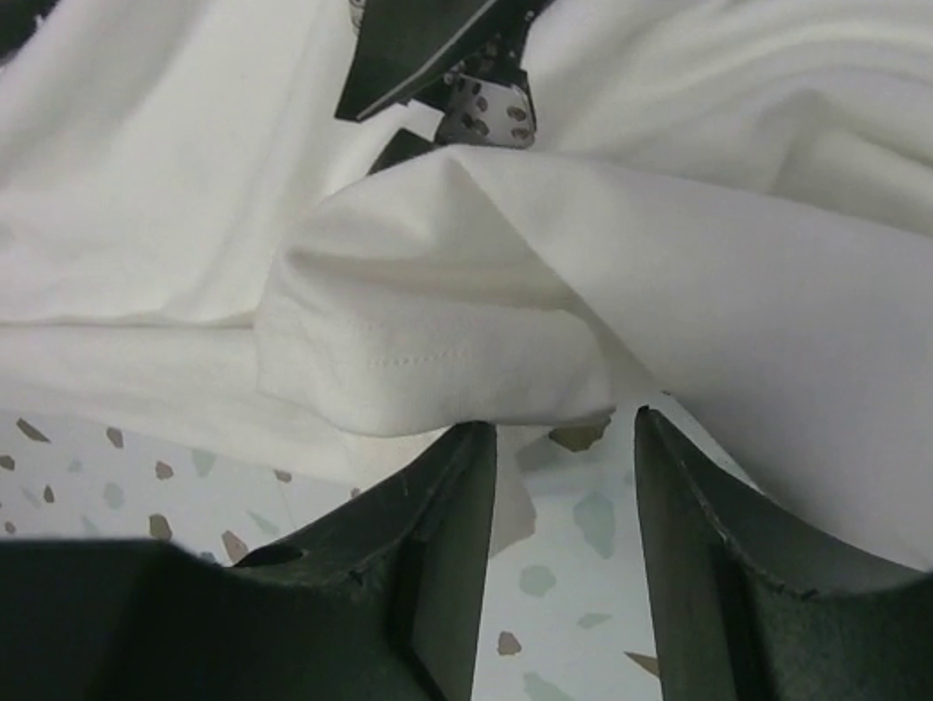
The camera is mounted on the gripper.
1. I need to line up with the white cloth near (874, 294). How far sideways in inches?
right 2.1 inches
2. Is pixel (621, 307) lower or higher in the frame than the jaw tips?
higher
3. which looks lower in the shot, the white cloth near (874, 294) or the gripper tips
the gripper tips
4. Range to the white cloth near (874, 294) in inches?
~4.7 inches
